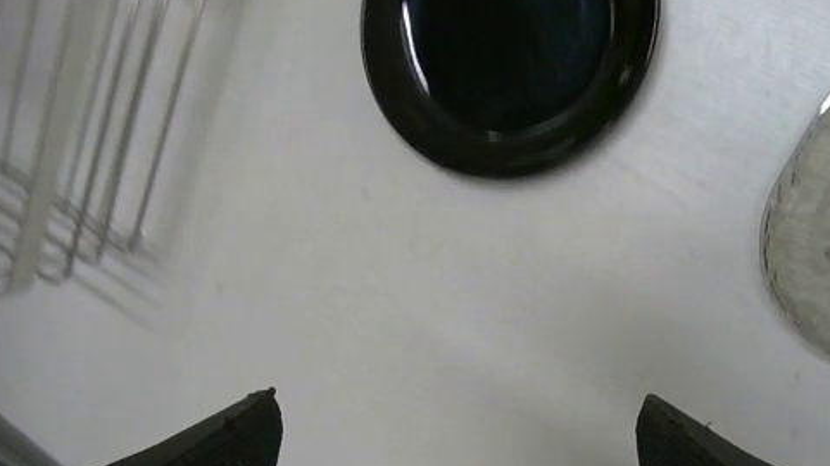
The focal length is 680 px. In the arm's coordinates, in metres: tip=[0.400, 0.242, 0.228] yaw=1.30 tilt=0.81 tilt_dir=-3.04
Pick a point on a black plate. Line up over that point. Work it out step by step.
Black plate: pixel (509, 18)
Spot straight below the gripper: (618, 307)
Error right in the image ≈ -0.057 m
Error up in the image ≈ 0.142 m
Image right, in the arm's axes = (cos(yaw), sin(yaw)) = (cos(1.30), sin(1.30)) = (0.267, 0.964)
Image up, in the arm's axes = (-sin(yaw), cos(yaw)) = (-0.964, 0.267)
Move = error right × image right + error up × image up = -0.057 × (0.267, 0.964) + 0.142 × (-0.964, 0.267) = (-0.152, -0.017) m
Goal = tip + move = (0.400, 0.242) + (-0.152, -0.017) = (0.248, 0.225) m
Distance to move = √((-0.152)² + (-0.017)²) = 0.153 m
Lined up to begin with (within 0.02 m)? 0.153 ≥ 0.02, so no
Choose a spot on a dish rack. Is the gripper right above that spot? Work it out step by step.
Dish rack: pixel (68, 9)
Spot straight below the gripper: (618, 307)
Error right in the image ≈ -0.360 m
Error up in the image ≈ 0.177 m
Image right, in the arm's axes = (cos(yaw), sin(yaw)) = (cos(1.30), sin(1.30)) = (0.267, 0.964)
Image up, in the arm's axes = (-sin(yaw), cos(yaw)) = (-0.964, 0.267)
Move = error right × image right + error up × image up = -0.360 × (0.267, 0.964) + 0.177 × (-0.964, 0.267) = (-0.267, -0.300) m
Goal = tip + move = (0.400, 0.242) + (-0.267, -0.300) = (0.133, -0.058) m
Distance to move = √((-0.267)² + (-0.300)²) = 0.402 m
Lined up (within 0.02 m)? 0.402 ≥ 0.02, so no
